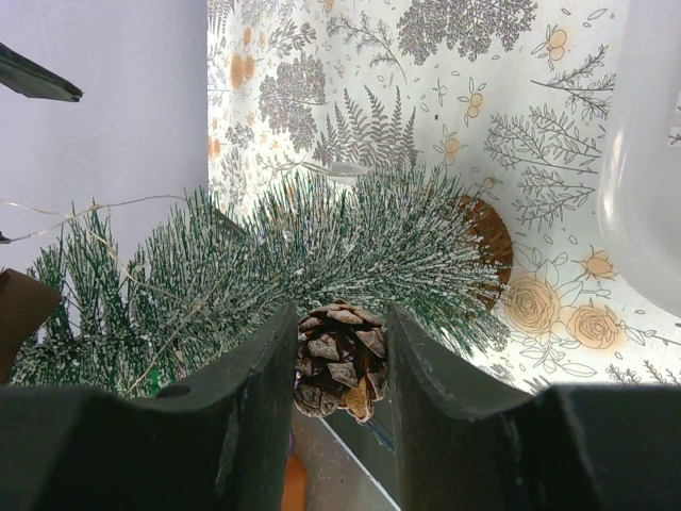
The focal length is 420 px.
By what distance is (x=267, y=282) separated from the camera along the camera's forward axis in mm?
205

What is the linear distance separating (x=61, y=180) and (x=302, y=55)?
49.1 cm

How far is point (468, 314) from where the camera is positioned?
26.1 cm

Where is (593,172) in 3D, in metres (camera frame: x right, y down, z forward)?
(0.142, -0.050, 0.237)

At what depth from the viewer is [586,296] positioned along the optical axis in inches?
9.84

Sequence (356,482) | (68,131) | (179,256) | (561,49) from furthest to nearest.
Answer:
(68,131), (356,482), (561,49), (179,256)

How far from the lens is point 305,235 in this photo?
0.684ft

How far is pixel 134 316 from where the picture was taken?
19.7cm

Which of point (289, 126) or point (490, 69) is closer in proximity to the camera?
point (490, 69)

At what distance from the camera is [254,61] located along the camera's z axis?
21.18 inches

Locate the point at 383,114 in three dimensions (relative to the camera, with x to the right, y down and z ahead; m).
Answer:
(0.034, -0.128, 0.365)

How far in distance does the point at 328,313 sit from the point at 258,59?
0.490 meters

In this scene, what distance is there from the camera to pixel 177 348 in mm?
200

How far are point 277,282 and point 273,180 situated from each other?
14.23 inches

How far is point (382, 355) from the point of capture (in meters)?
0.135

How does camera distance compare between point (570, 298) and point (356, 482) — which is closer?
point (570, 298)

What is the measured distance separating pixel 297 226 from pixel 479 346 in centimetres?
17.8

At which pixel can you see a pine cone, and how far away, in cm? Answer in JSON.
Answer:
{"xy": [338, 367], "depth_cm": 13.2}
